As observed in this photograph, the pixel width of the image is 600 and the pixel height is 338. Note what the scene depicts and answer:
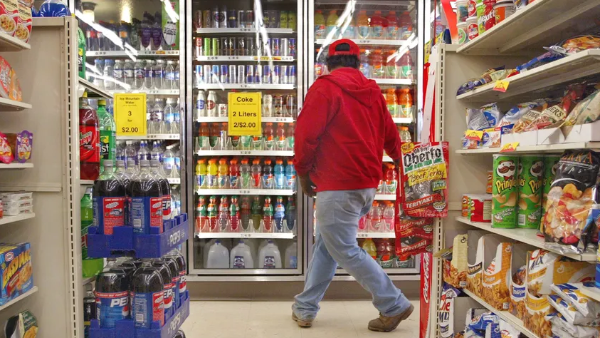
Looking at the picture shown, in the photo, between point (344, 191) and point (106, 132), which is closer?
point (106, 132)

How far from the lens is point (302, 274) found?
14.3 ft

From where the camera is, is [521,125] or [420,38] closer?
[521,125]

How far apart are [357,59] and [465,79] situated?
947 millimetres

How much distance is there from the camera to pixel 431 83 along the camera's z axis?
2873mm

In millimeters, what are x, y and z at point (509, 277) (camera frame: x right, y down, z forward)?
(863, 449, 2113)

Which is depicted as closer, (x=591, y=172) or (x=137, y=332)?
(x=591, y=172)

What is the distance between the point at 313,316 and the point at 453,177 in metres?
1.59

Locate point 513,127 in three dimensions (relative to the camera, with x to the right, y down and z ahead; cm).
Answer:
(86, -16, 208)

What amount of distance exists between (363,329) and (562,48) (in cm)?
247

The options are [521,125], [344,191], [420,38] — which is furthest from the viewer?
[420,38]

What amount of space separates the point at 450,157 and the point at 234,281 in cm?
238

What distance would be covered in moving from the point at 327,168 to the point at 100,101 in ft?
4.76

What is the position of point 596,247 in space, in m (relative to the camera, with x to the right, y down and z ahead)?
(0.89, 0.24, 1.55)

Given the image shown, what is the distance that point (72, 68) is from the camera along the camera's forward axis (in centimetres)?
211

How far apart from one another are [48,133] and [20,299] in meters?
0.71

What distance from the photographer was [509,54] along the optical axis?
2627mm

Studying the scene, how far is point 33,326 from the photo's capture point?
2092 mm

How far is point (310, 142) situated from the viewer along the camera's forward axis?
3.24m

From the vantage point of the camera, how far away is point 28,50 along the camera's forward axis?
214 cm

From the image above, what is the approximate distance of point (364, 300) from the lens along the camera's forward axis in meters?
4.37

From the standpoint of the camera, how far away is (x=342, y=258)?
3.37m

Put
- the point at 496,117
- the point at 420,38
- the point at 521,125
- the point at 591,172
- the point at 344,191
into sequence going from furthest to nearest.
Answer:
the point at 420,38 → the point at 344,191 → the point at 496,117 → the point at 521,125 → the point at 591,172
